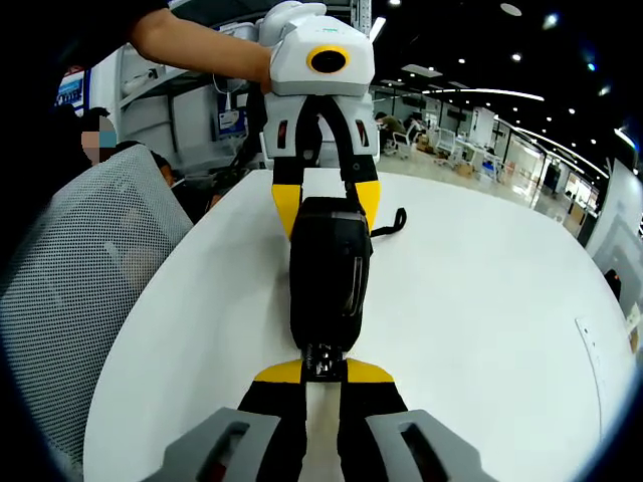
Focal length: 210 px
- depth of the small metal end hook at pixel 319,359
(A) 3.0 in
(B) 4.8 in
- B
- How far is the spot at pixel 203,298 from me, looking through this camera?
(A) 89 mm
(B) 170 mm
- B
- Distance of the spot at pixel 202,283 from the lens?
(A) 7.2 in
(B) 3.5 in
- A
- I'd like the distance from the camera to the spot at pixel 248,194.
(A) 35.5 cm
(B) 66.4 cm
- A
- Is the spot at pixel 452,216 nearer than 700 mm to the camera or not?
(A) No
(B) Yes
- B
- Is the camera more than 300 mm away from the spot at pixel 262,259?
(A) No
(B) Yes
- A
